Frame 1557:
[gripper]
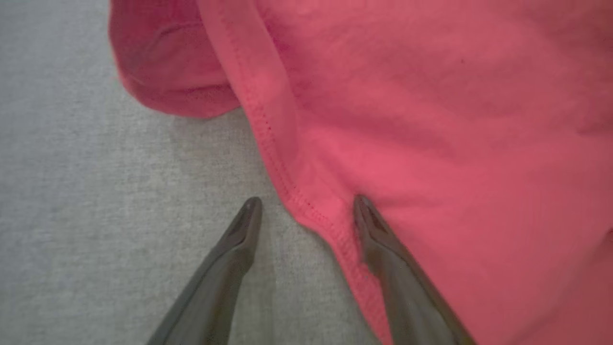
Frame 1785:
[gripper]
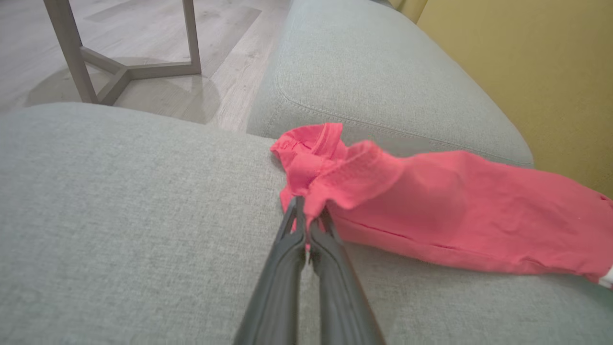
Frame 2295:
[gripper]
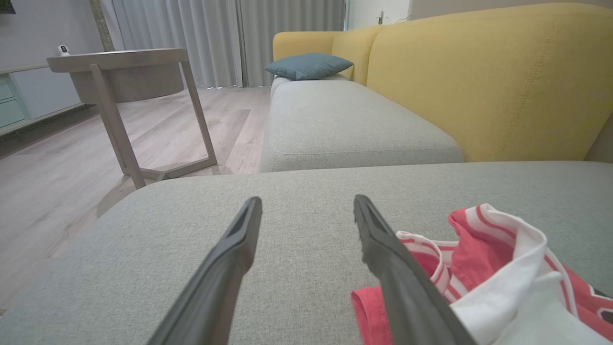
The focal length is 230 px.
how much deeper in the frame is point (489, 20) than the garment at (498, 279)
485 mm

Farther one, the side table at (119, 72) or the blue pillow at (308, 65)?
the blue pillow

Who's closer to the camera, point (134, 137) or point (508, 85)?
point (508, 85)

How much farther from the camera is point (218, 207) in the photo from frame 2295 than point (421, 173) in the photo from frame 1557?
227 mm

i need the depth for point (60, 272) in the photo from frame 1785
112 mm

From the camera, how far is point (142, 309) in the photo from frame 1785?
110 mm

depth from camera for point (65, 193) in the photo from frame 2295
1037 mm

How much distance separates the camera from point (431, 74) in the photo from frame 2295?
825 mm

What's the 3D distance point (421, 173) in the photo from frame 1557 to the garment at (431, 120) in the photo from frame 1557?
26 mm

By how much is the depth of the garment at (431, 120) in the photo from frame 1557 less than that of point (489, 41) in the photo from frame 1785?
555 mm

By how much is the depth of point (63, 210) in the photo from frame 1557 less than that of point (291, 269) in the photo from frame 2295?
141 mm

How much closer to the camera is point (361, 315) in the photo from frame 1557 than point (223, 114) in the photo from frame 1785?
729 mm

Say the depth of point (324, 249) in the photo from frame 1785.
75 mm

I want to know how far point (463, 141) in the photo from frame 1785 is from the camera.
395 mm

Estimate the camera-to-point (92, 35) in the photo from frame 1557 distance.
135 mm

